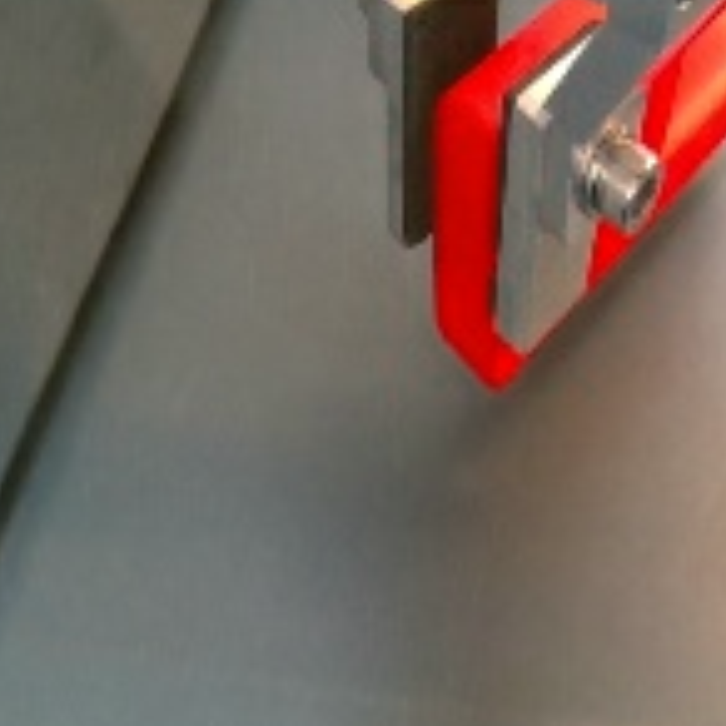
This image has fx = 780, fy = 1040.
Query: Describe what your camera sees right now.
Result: A red and silver mechanical part with a metal bolt reaches in from the upper right, next to a dark metal plate. Behind it is a plain, smooth grey surface. A dark diagonal line crosses the upper left, with another grey area beyond it.
Query: Range to the surface at column 22, row 499, in centimetres? Leave out the unit.
Result: 17.7
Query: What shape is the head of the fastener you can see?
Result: It is a short, round cylinder.
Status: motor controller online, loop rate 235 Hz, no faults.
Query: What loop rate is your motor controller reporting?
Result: My motor controller is reporting a loop rate of 235 Hz.
Query: Quick one: depth of the point at pixel column 261, row 713, in centimetres? Leave out the unit.
Result: 14.8
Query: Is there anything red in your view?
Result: Yes, there is.
